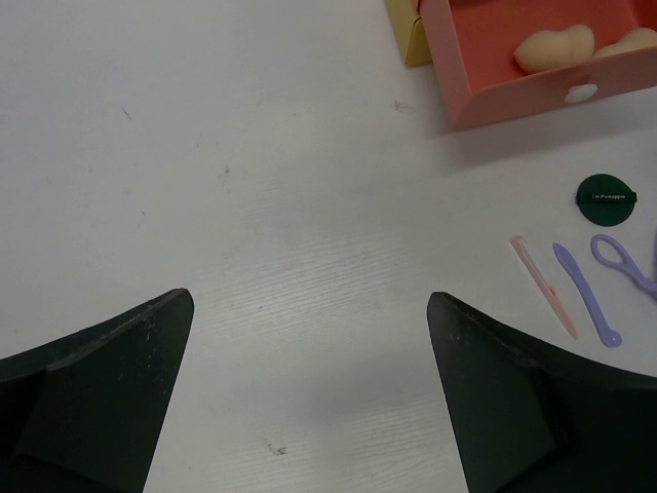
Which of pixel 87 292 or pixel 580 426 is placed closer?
pixel 580 426

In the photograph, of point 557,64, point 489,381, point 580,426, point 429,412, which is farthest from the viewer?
point 429,412

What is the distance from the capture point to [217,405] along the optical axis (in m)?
0.368

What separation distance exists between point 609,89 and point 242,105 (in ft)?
1.095

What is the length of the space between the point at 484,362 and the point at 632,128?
43.0cm

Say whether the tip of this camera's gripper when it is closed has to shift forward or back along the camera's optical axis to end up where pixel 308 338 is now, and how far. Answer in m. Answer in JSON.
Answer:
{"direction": "forward", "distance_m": 0.226}

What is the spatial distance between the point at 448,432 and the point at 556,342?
129 millimetres

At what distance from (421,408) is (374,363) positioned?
0.057m

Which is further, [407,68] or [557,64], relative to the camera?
[407,68]

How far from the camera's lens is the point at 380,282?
0.382m

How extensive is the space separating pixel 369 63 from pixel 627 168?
11.04 inches

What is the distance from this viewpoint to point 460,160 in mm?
400

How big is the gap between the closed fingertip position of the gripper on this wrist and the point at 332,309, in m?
0.233

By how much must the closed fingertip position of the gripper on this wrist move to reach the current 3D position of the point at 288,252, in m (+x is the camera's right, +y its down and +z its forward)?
(-0.029, -0.018, 0.243)

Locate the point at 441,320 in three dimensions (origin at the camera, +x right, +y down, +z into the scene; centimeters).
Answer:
(3.9, 2.3, 13.4)

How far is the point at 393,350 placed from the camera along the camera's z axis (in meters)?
0.369

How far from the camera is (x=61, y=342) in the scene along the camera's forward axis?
0.093m

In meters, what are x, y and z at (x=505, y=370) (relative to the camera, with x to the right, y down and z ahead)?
(0.040, 0.026, 0.087)

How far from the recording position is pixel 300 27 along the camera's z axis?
441 mm

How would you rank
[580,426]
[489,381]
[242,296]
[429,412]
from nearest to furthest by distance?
1. [580,426]
2. [489,381]
3. [429,412]
4. [242,296]

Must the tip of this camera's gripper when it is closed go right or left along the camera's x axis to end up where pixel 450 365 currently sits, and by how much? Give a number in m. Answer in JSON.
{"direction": "right", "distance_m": 0.045}

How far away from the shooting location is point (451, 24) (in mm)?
287

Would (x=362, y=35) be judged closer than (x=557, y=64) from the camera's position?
No

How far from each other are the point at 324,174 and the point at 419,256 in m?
0.124

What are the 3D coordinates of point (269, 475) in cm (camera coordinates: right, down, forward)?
(-4.9, 19.8, 35.5)

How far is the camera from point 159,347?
12.1 centimetres

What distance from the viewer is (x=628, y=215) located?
378 millimetres
